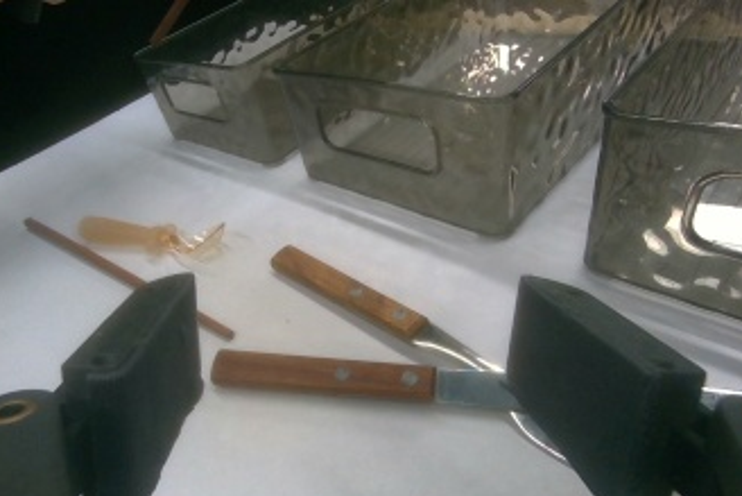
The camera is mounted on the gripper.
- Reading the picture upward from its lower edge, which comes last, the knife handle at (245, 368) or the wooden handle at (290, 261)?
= the wooden handle
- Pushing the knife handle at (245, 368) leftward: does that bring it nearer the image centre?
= no
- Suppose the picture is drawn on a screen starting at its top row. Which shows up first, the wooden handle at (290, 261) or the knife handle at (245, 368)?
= the wooden handle
